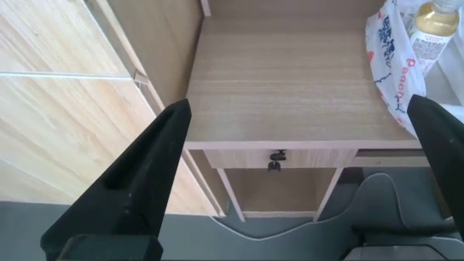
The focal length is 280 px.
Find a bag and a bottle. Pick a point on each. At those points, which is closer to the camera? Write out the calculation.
Bag: pixel (461, 84), depth ≈ 47.7 cm
Bottle: pixel (434, 27), depth ≈ 41.0 cm
Depths: 41.0 < 47.7
Closer: bottle
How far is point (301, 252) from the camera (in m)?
0.980
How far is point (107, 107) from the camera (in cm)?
44.7
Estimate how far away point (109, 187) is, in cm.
8.3
